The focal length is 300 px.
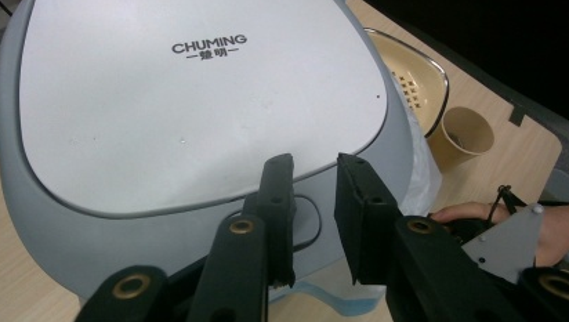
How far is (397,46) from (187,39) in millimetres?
294

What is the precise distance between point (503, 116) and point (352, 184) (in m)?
0.546

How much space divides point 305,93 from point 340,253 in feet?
0.249

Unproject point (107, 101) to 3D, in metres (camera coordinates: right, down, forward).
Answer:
(-0.066, -0.022, 0.111)

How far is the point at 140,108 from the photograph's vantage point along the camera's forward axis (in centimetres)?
11.1

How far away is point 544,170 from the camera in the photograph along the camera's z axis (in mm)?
460

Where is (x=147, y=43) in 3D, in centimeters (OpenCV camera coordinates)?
(-6.6, -5.6, 14.3)

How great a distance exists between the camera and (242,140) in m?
0.114

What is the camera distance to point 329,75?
15.4 centimetres

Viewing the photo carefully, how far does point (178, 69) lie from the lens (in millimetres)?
139

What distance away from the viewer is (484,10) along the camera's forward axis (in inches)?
39.61

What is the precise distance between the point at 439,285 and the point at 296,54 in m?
0.129

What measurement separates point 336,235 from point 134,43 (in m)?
0.121

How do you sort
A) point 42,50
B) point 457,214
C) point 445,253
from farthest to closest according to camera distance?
point 457,214, point 42,50, point 445,253

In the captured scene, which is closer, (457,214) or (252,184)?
(252,184)

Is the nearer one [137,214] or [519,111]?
[137,214]

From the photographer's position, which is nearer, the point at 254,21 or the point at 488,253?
the point at 254,21

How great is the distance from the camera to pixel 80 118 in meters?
0.118

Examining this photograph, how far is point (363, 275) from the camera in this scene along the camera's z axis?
3.18 inches

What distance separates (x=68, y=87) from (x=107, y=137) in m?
0.022

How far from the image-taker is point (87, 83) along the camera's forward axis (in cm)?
11.4

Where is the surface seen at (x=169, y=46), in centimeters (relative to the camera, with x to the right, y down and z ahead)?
(-5.6, -5.5, 14.5)

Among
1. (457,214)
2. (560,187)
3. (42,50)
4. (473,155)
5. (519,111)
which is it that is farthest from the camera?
(560,187)
